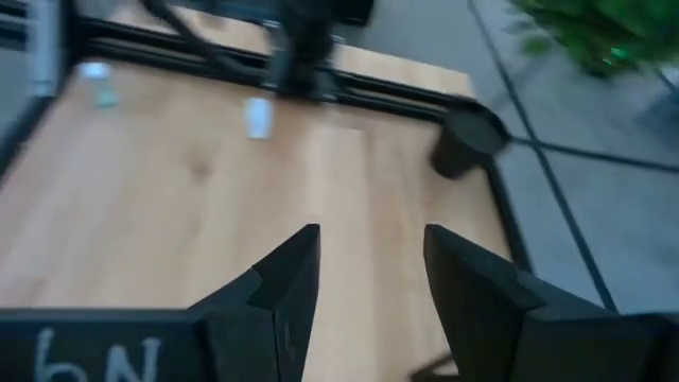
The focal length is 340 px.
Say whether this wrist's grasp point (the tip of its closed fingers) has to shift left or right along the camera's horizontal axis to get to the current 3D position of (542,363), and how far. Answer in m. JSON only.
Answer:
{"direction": "right", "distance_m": 0.023}

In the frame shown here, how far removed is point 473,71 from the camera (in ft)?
8.579

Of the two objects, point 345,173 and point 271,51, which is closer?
point 345,173

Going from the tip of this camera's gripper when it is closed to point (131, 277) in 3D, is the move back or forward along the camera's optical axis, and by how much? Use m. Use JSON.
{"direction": "forward", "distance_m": 0.284}

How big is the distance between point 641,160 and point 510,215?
108.88 inches

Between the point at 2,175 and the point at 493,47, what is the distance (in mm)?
3301

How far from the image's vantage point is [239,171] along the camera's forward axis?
512 mm

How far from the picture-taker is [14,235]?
38.7cm

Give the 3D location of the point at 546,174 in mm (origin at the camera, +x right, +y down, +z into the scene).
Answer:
(1314, -86, 2140)

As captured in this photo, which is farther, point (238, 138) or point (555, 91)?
point (555, 91)

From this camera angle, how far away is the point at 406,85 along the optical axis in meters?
0.716

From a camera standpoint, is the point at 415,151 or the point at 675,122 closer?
the point at 415,151

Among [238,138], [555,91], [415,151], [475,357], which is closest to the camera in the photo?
[475,357]

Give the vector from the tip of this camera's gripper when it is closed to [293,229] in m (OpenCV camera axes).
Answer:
(-0.074, 0.040, 0.373)

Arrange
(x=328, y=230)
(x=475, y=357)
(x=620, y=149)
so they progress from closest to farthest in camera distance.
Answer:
(x=475, y=357) → (x=328, y=230) → (x=620, y=149)

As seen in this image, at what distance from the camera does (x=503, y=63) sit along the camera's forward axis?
9.265 feet

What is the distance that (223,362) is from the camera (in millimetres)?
42

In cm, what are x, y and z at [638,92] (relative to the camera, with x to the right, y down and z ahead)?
(284.6, -90.4, 321.0)

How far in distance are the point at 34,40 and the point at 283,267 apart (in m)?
0.627

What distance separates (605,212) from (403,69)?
201.7cm

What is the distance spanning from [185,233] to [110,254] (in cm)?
8.4

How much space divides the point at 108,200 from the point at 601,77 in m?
4.033

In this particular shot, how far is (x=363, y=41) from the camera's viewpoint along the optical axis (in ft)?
7.991

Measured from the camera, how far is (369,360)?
1.345ft

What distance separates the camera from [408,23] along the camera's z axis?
2770 mm

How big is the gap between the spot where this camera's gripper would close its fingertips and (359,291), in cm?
36.7

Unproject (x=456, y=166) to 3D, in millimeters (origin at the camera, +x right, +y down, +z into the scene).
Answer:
(201, -38, 579)
